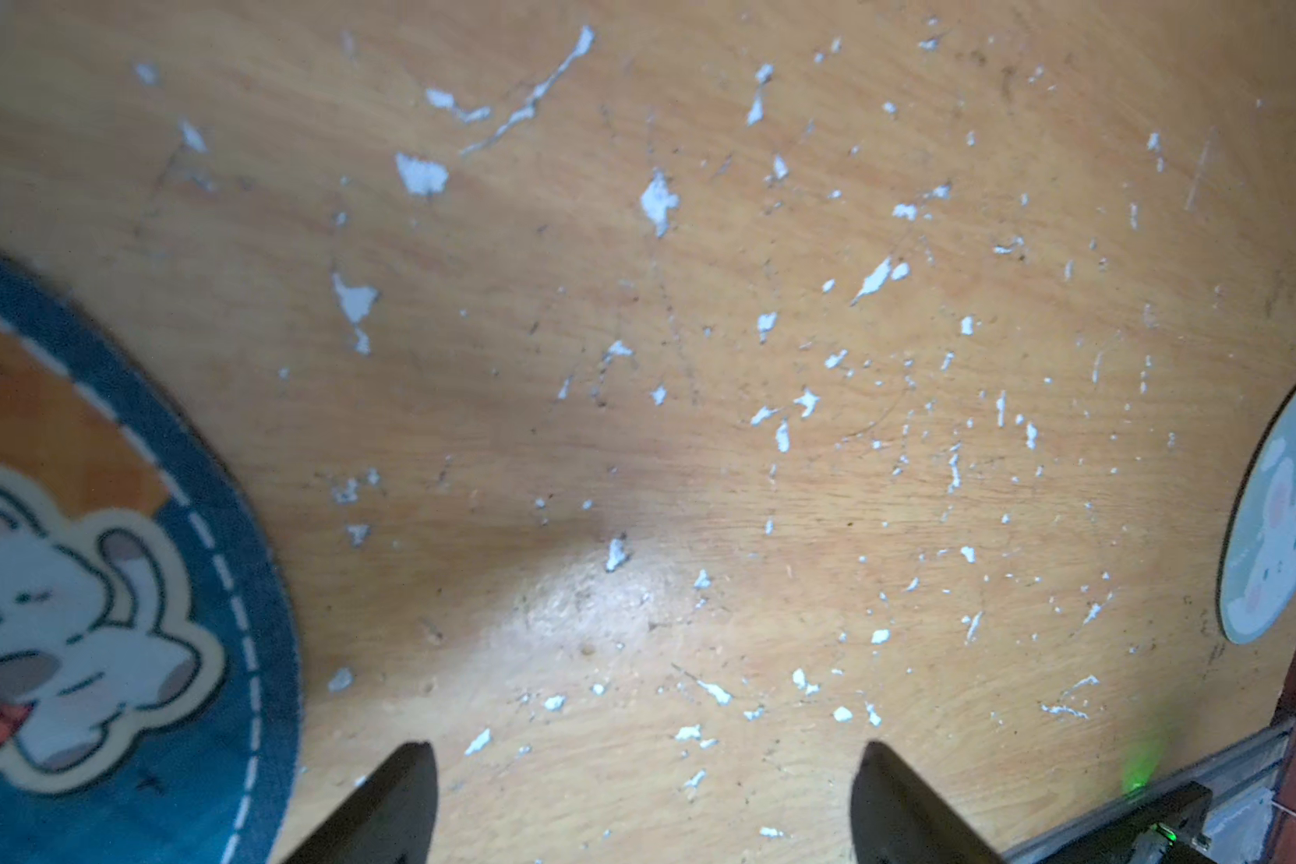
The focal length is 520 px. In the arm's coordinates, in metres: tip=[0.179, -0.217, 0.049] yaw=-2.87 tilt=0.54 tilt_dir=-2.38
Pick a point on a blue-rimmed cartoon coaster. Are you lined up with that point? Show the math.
Blue-rimmed cartoon coaster: pixel (86, 703)
Going straight down, the gripper lands at: (545, 651)
Offset right in the picture ≈ -0.083 m
Offset up in the picture ≈ 0.013 m, ignoring height (the point only appears below the landing spot because of the viewpoint)
Picture right, in the arm's axes = (cos(yaw), sin(yaw)) = (cos(-2.87), sin(-2.87)) = (-0.963, -0.268)
Picture up, in the arm's axes = (-sin(yaw), cos(yaw)) = (0.268, -0.963)
Move = offset right · picture right + offset up · picture up = -0.083 · (-0.963, -0.268) + 0.013 · (0.268, -0.963) = (0.083, 0.010) m
New position = tip + move = (0.179, -0.217) + (0.083, 0.010) = (0.262, -0.207) m
Length of the move = √(0.083² + 0.010²) = 0.084 m
Lined up (within 0.02 m)? 0.084 ≥ 0.02, so no
